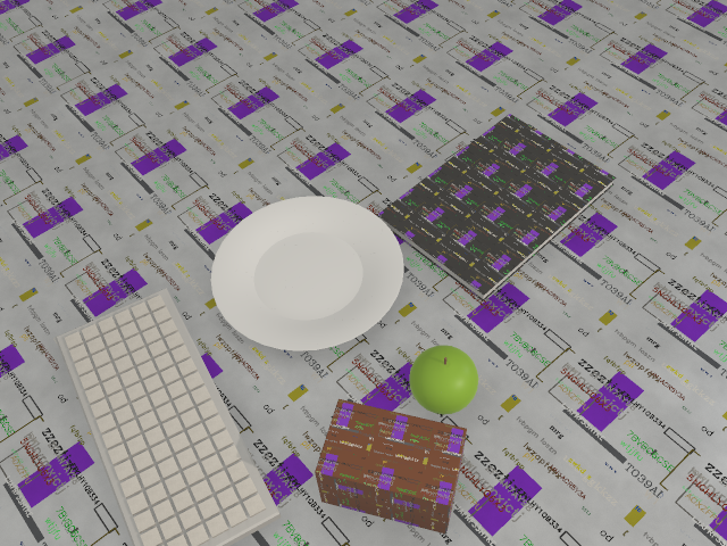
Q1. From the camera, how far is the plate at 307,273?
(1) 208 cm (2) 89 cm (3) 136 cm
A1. 2

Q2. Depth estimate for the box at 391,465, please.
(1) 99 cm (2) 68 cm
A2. 2

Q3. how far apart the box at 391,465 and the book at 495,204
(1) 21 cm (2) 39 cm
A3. 2

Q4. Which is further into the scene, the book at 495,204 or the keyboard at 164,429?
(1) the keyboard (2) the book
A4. 2

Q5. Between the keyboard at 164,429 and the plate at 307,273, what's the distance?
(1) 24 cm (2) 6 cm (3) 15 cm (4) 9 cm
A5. 1

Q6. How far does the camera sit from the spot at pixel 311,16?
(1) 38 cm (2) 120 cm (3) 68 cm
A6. 2

